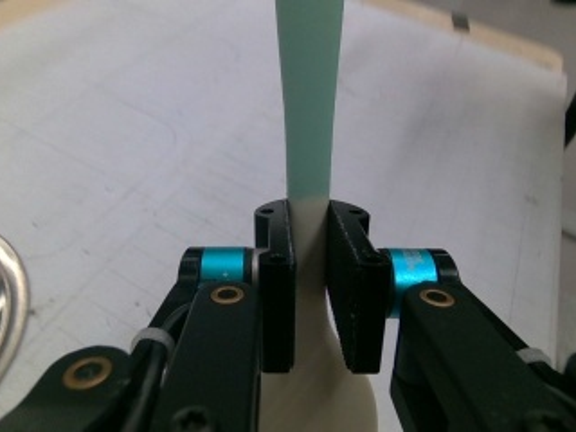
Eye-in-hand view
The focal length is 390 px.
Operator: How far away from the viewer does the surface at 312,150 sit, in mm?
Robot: 89 mm
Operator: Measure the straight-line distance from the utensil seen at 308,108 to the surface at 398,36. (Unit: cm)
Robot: 44.8 cm
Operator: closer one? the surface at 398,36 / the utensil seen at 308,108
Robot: the utensil seen at 308,108
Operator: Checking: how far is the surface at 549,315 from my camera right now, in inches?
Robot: 9.6 in
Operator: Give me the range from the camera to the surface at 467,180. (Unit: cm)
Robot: 31.4 cm
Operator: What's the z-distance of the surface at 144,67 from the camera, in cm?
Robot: 34.6 cm
